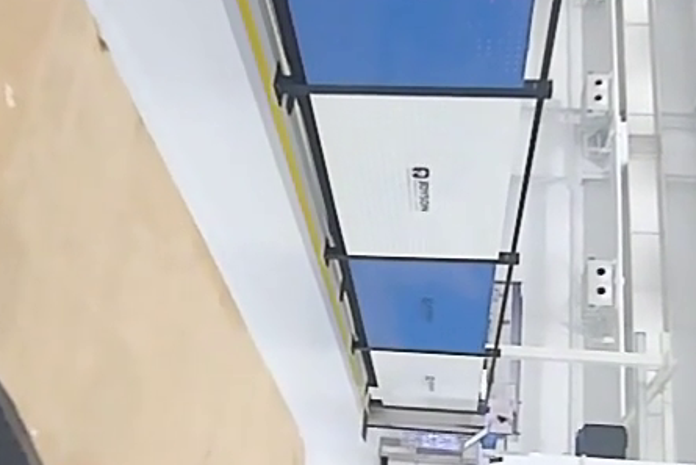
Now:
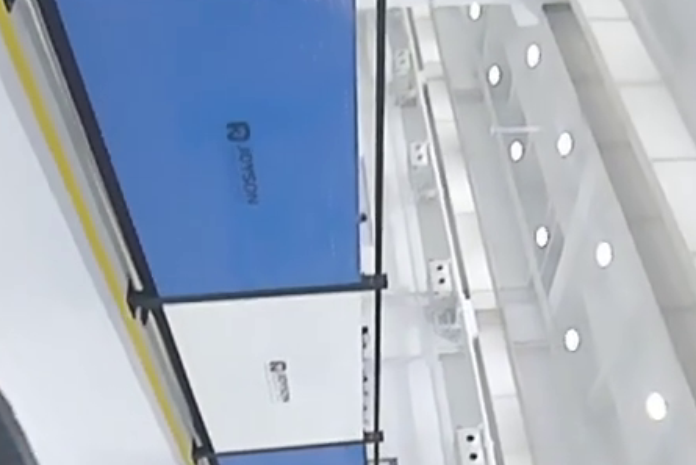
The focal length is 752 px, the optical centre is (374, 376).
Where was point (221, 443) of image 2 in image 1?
[353, 246]
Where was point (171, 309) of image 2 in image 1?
[318, 99]
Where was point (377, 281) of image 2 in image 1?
[541, 87]
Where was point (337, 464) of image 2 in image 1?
[465, 281]
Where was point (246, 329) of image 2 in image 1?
[393, 128]
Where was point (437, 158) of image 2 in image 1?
out of view
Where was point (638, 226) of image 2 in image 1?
out of view
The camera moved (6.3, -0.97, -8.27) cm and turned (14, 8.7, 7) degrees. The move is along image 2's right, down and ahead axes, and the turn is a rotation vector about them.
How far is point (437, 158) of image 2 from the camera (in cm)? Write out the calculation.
Same point in image 1: out of view, so can't triangulate
Depth by eye ≈ 733.5 cm
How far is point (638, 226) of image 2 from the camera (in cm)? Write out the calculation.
Same point in image 1: out of view, so can't triangulate
Depth by eye ≈ 627.2 cm
